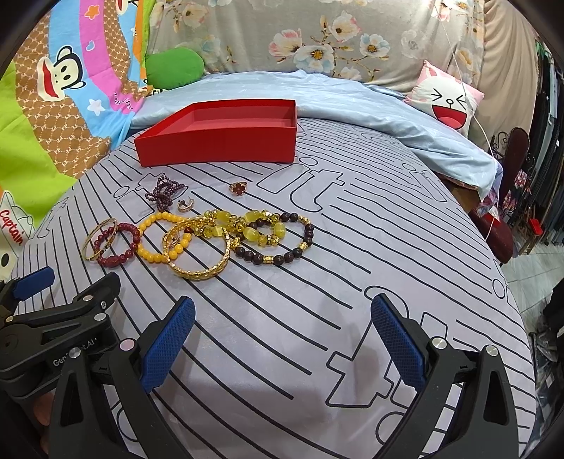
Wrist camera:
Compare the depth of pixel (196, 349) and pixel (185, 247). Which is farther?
pixel (185, 247)
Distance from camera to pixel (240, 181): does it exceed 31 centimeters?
Nope
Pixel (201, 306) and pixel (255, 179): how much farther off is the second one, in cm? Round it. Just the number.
11
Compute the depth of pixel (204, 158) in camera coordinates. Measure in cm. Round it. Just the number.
28
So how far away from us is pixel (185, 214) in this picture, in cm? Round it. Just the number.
21
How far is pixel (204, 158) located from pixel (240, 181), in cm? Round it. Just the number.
8
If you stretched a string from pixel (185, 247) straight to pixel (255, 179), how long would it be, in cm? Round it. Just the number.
12
